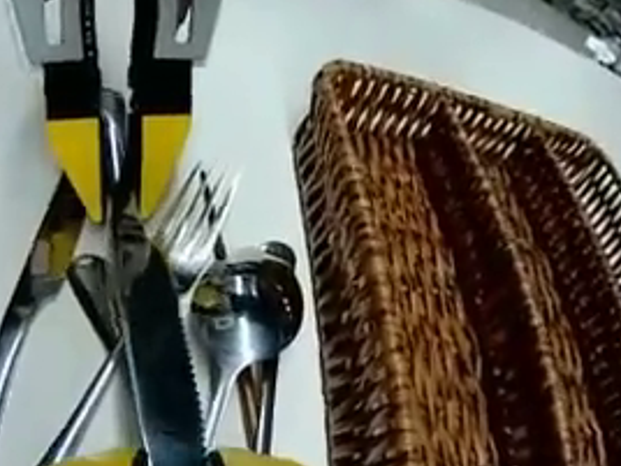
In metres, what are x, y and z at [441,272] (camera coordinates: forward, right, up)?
(0.257, 0.071, -0.020)

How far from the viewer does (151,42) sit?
17.2 cm

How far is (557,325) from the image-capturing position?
26.5cm

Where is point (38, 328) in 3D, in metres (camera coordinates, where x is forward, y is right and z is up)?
(0.167, -0.104, -0.038)

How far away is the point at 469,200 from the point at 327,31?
21.8cm

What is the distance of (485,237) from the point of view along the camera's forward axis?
0.788 feet

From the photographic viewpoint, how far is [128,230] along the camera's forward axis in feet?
0.586

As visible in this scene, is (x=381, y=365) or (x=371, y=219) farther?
(x=371, y=219)

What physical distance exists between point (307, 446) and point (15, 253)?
0.480 feet

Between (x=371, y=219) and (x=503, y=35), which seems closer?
(x=371, y=219)

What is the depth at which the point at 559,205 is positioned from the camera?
289 millimetres

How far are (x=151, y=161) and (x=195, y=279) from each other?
5.4cm

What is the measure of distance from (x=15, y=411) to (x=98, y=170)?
0.098 m

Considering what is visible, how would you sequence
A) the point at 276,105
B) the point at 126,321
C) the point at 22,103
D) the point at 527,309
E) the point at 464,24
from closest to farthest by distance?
the point at 126,321
the point at 527,309
the point at 22,103
the point at 276,105
the point at 464,24

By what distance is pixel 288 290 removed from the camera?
0.679 feet

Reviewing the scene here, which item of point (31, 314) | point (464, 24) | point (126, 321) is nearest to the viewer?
point (126, 321)

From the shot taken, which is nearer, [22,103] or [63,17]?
[63,17]

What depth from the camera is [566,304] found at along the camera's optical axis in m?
0.274

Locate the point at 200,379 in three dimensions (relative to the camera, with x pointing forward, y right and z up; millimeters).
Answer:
(181, -41, -57)

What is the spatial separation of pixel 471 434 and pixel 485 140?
0.646ft

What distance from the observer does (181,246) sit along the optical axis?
21.5 centimetres

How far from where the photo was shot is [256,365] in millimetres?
191

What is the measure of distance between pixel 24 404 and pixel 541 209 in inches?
12.24
